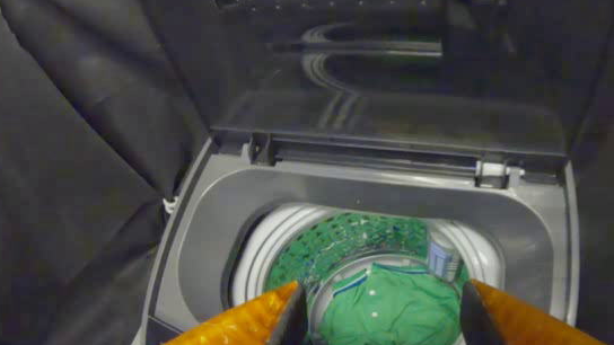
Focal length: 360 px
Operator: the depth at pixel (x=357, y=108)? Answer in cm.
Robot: 27.9
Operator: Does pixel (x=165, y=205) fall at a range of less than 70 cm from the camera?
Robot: Nope
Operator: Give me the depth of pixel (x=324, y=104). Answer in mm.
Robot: 286
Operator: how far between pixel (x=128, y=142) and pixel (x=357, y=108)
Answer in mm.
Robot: 895
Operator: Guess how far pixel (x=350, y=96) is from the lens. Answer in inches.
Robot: 10.7
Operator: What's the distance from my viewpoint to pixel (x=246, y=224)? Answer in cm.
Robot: 36.5
